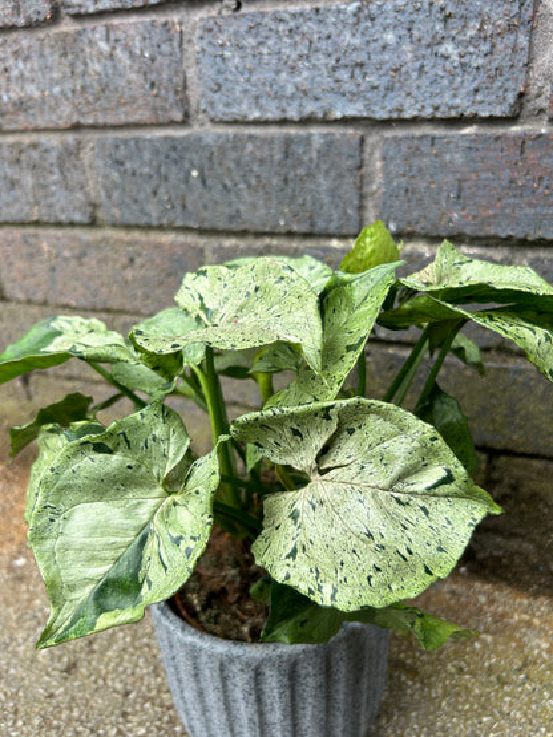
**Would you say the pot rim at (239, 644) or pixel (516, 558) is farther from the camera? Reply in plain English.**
Pixel (516, 558) sits farther back.

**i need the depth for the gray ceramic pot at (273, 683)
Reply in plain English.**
Around 57 centimeters.

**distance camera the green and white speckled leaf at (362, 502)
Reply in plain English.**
I'd estimate 49 centimeters.

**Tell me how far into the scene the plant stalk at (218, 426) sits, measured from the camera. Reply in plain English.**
59 centimeters or so.

